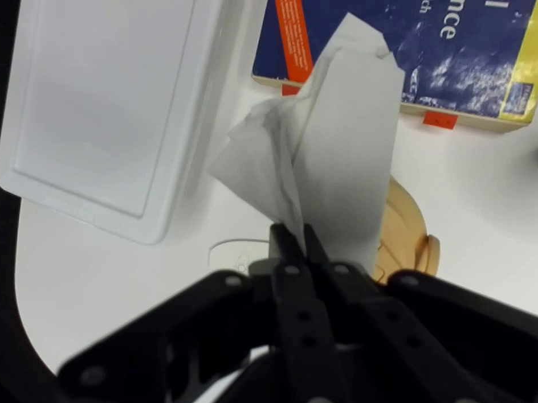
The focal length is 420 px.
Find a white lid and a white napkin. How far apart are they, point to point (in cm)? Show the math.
White lid: at (113, 54), depth ~ 37.7 cm
White napkin: at (303, 161), depth ~ 16.2 cm
Difference across the image ~ 17.3 cm
Depth difference = 37.7 - 16.2 = 21.5 cm
Straight-line distance = sqrt(difference across the image**2 + depth difference**2) = sqrt(17.3**2 + 21.5**2) = 27.6 cm
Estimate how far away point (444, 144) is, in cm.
40.1
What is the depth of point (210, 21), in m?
0.338
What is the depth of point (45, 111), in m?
0.409
